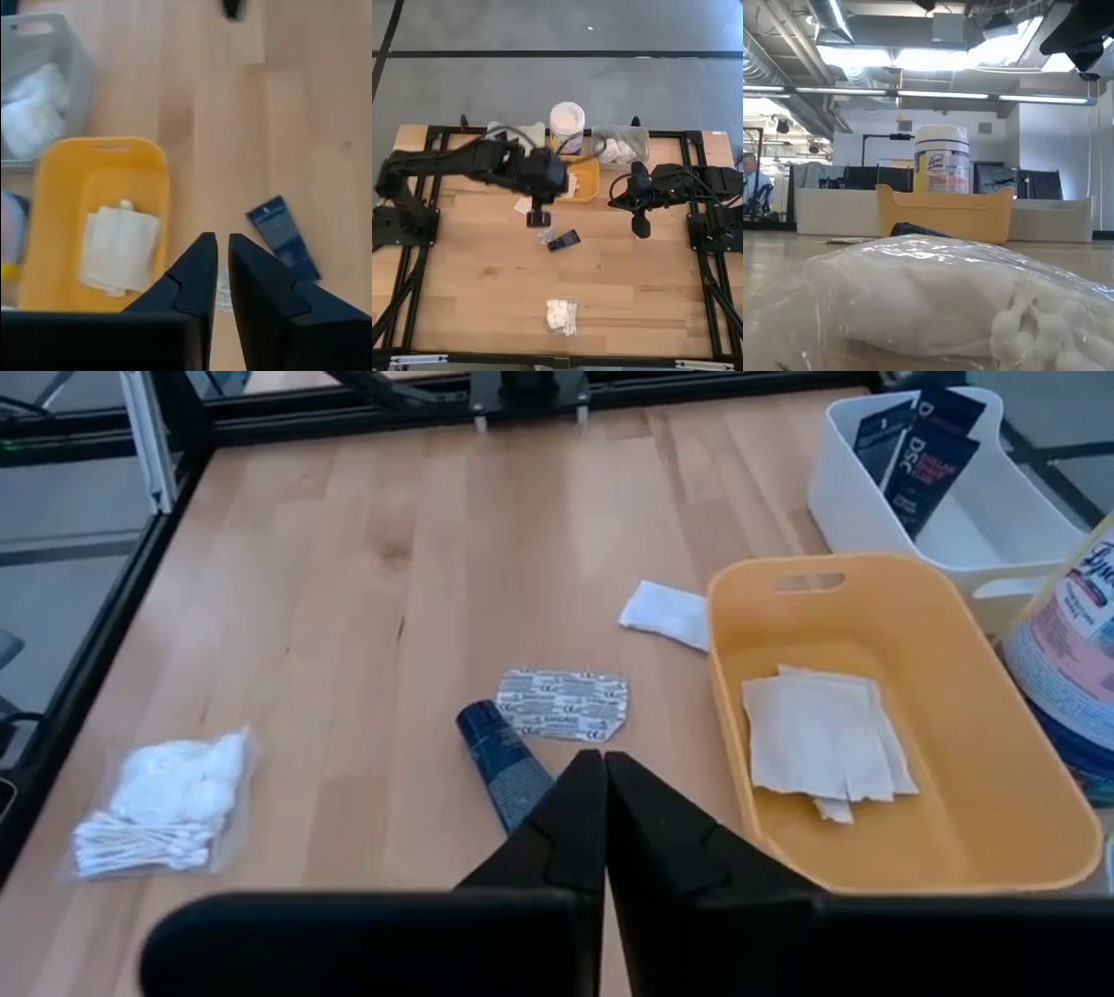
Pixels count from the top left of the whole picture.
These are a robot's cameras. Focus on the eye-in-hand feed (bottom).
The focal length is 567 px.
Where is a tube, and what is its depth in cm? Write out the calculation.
Position in the image: (504, 769)
Edges: (478, 773), (528, 751)
Size in the image = √((528 - 478)² + (773 - 751)²) = 55 px
True size ≈ 3.4 cm
Depth = focal length · true size / size in the image = 567 · 3.4 / 55 = 35.1 cm
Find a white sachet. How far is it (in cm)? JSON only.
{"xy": [663, 614], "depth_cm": 43.2}
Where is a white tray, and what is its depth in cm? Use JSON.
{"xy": [976, 528], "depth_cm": 46.4}
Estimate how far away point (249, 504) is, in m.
0.550
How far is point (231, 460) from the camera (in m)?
0.597
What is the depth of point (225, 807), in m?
0.349
